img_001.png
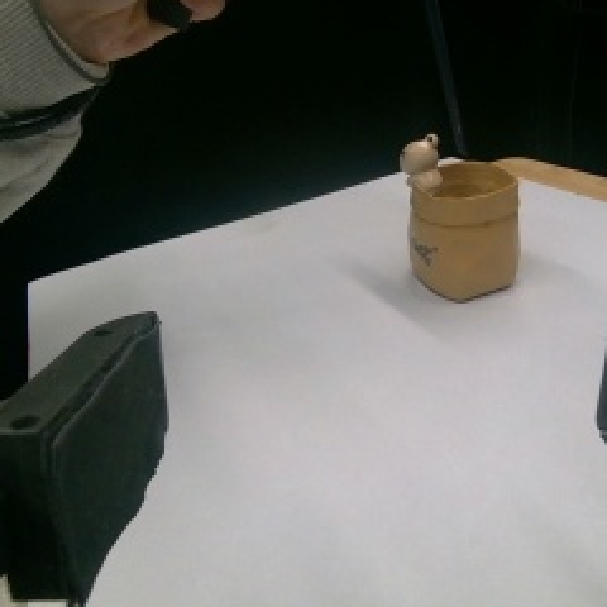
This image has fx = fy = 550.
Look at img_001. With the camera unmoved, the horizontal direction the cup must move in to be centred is left.
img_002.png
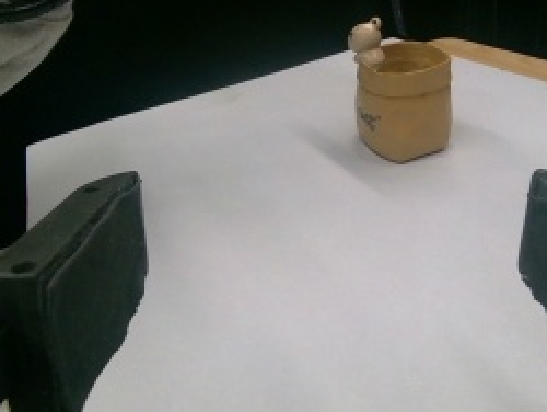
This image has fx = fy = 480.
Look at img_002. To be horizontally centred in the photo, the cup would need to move left.
